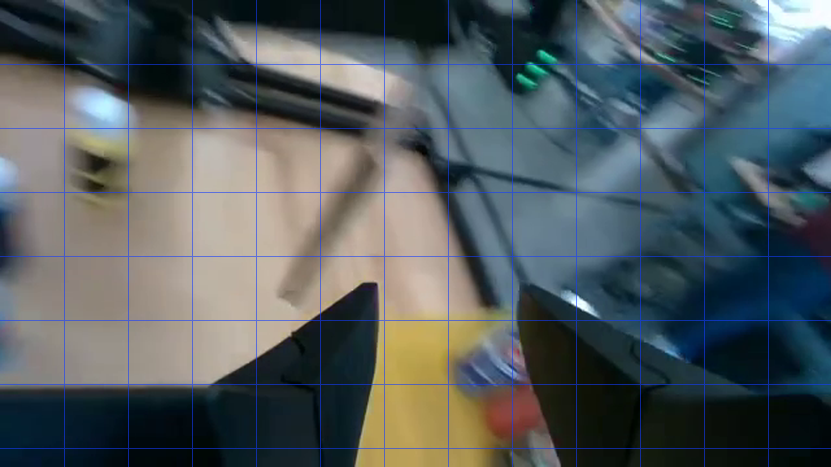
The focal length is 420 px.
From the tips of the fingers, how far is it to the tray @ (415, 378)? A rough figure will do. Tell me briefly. 34 centimeters away.
